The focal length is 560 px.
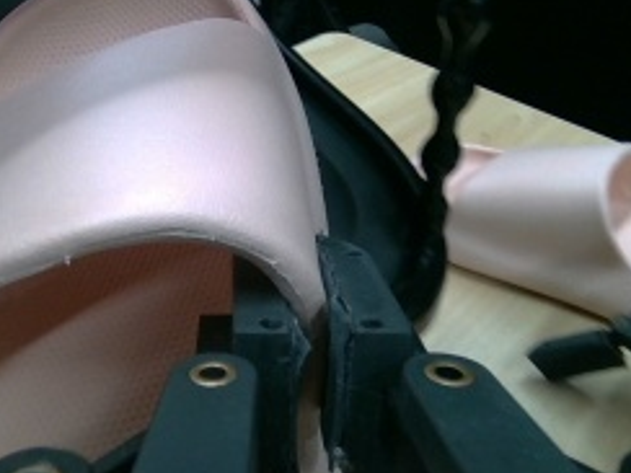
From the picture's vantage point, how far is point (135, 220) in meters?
0.083

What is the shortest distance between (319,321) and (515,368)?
10.49 inches

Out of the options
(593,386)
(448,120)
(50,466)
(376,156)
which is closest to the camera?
(50,466)

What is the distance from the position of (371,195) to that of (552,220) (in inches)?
5.14

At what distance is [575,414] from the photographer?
0.307 meters

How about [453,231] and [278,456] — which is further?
[453,231]

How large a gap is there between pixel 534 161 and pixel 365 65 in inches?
11.18

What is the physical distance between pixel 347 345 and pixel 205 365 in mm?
21

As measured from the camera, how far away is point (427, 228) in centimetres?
24.4

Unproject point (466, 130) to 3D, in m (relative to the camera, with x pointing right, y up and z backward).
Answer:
(0.126, 0.090, -0.501)

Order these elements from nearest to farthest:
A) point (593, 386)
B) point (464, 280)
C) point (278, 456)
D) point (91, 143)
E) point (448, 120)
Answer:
point (278, 456) < point (91, 143) < point (448, 120) < point (593, 386) < point (464, 280)

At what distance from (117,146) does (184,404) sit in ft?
0.179

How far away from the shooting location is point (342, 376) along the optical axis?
0.081 m

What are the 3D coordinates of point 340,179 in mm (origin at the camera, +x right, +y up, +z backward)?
(10, 26, -264)

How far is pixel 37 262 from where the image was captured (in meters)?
0.081

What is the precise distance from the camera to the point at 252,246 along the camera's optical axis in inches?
3.42

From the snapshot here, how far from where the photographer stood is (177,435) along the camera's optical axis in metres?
0.058

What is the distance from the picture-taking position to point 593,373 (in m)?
0.308

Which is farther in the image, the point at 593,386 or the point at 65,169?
the point at 593,386

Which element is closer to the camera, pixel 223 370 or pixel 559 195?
pixel 223 370

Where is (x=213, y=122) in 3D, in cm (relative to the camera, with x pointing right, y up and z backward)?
(-2.1, 2.3, -11.1)

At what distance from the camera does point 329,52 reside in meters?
0.618
